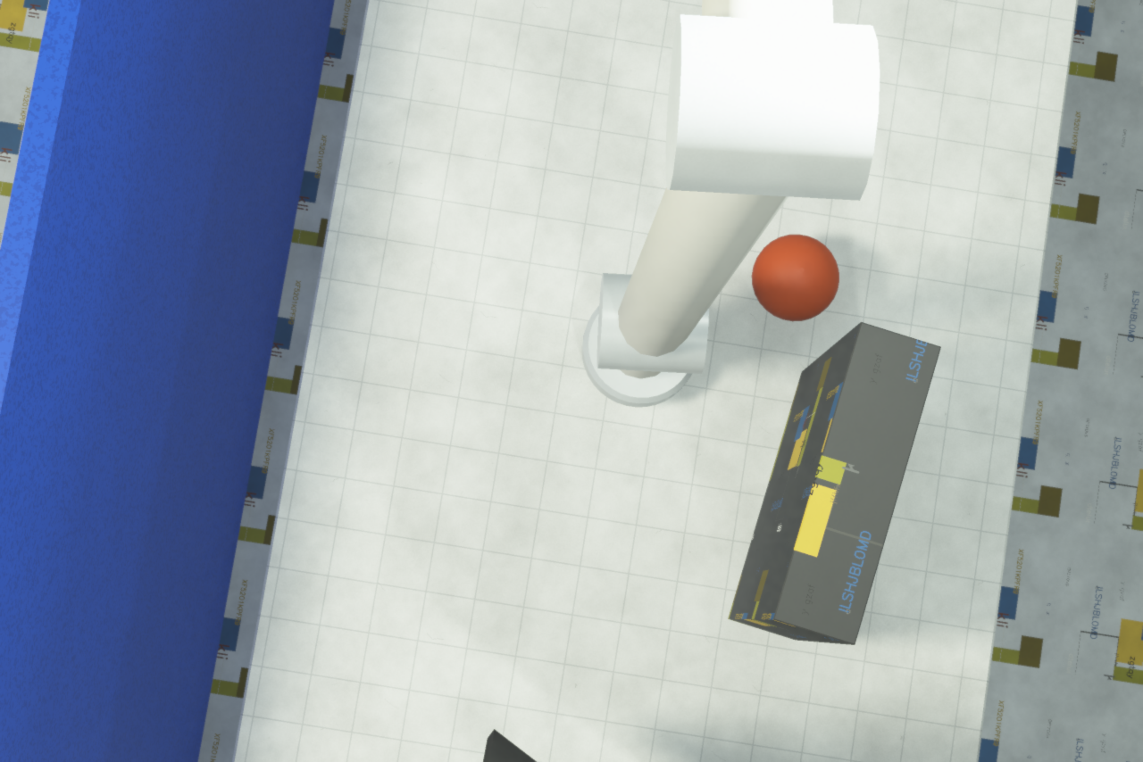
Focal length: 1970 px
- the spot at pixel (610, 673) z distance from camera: 5 ft
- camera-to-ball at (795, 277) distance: 5 ft
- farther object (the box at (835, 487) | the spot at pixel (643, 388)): The spot at pixel (643, 388)
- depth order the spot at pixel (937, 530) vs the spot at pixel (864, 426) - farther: The spot at pixel (937, 530)
